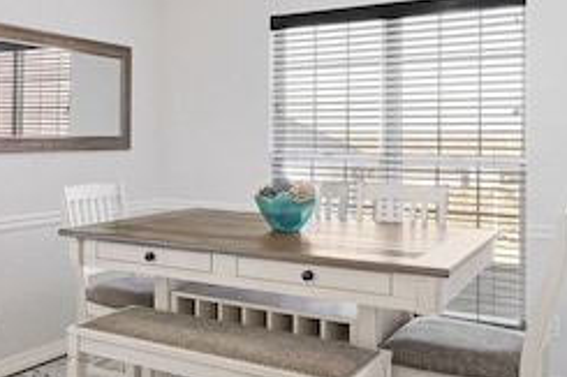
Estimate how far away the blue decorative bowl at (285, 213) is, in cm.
267.8
